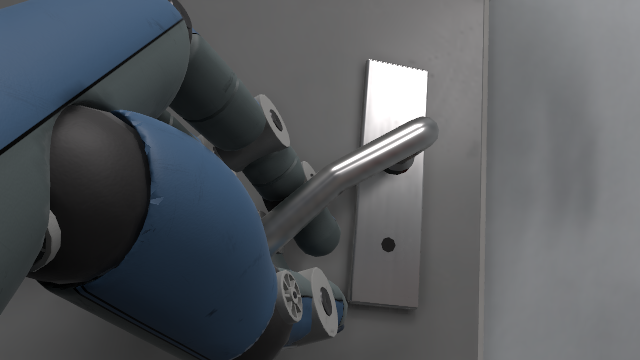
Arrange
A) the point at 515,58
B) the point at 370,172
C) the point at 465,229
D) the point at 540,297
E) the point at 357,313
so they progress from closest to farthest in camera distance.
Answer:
the point at 370,172, the point at 357,313, the point at 465,229, the point at 540,297, the point at 515,58

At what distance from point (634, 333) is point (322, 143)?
1.166ft

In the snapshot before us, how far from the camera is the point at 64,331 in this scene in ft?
0.896

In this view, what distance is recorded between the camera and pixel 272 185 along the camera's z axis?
0.257 meters

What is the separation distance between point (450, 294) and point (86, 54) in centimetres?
25.9

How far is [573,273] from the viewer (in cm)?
47.6

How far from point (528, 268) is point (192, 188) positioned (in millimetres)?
400

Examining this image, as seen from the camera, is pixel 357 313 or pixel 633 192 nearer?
pixel 357 313

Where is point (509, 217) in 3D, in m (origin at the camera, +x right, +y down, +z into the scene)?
(0.159, 0.032, 0.464)

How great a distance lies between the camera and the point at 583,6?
0.550 meters

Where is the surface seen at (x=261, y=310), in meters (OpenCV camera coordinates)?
(-0.017, 0.037, 0.156)

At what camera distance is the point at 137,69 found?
5.59 inches

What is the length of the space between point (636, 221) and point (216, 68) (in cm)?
46.2

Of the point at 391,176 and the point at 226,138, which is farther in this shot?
the point at 391,176

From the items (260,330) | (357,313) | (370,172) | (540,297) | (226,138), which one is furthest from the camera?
(540,297)

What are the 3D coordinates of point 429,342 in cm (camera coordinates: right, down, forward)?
(6.3, 9.3, 31.7)

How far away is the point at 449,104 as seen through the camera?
355 mm

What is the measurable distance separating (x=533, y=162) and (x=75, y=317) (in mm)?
384

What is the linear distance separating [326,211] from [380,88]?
0.102 m

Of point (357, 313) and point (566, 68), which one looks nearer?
point (357, 313)

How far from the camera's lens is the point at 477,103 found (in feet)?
1.183

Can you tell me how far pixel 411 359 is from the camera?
312 millimetres

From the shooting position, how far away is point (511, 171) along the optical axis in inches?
18.69
